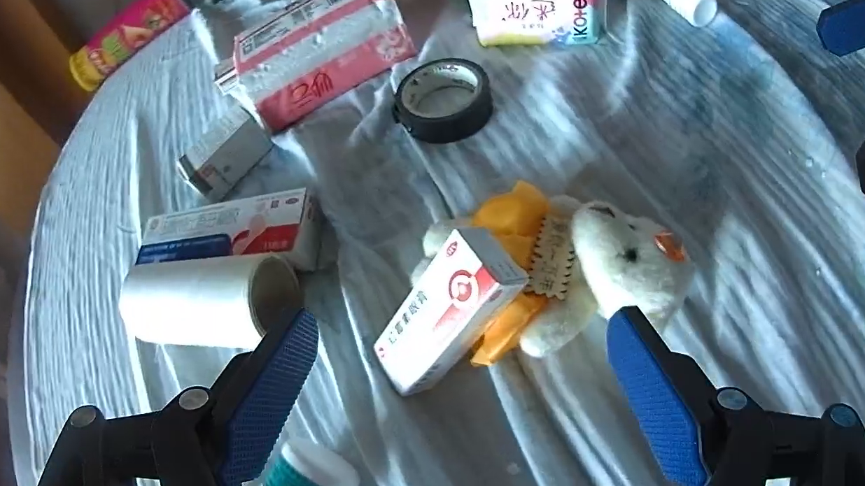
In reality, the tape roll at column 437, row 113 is 2.2 inches wide.
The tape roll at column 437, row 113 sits 9.0 inches from the camera.
